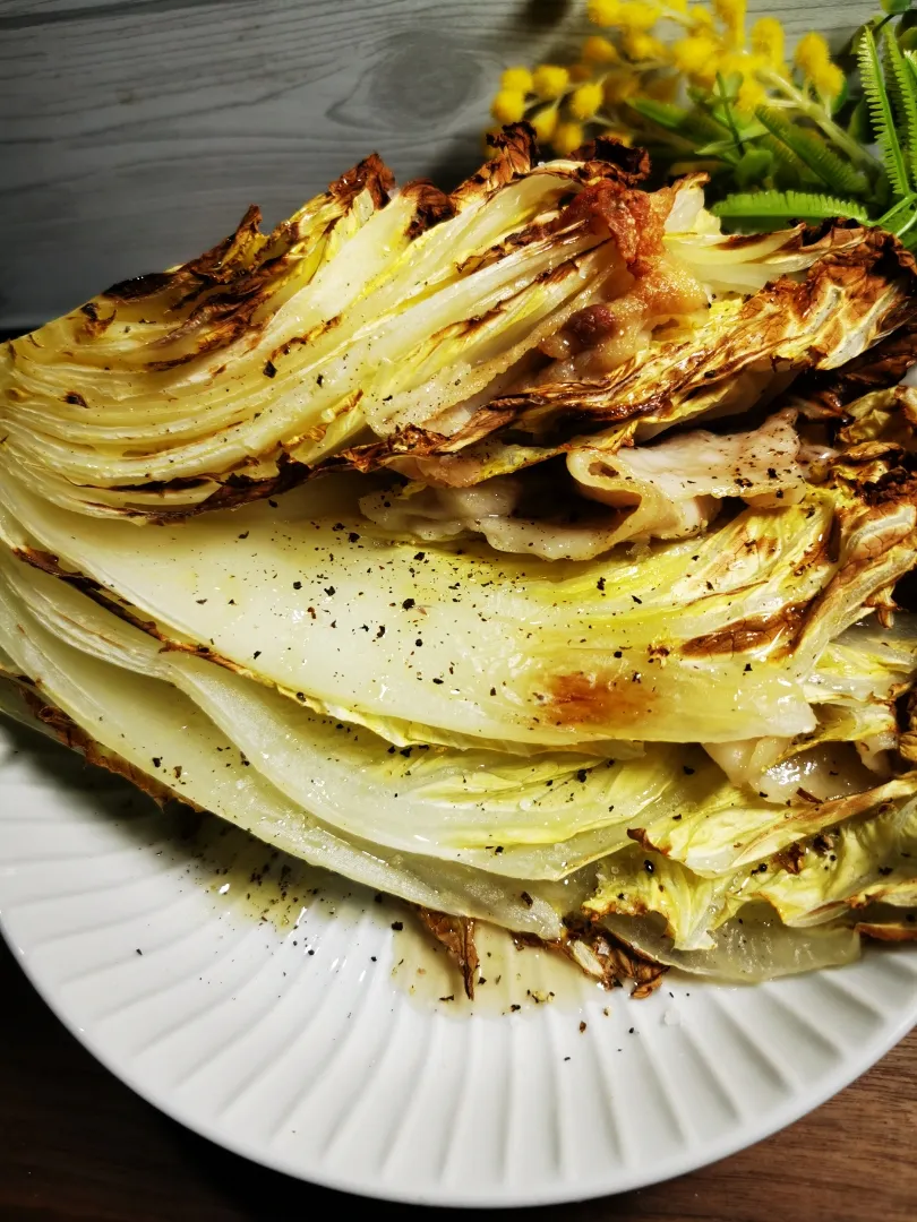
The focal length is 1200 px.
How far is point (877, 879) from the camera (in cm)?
33.4
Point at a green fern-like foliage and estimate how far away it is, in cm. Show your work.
Pixel: (788, 207)
Edge pixels: (713, 205), (865, 208)
Span in the image = √((865 - 713)² + (208 - 205)²) = 152 px
Actual span ≈ 5.0 cm
Distance = focal length · actual span / span in the image = 1200 · 5.0 / 152 = 39.5 cm
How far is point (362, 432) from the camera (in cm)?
32.8
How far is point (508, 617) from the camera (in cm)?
33.5
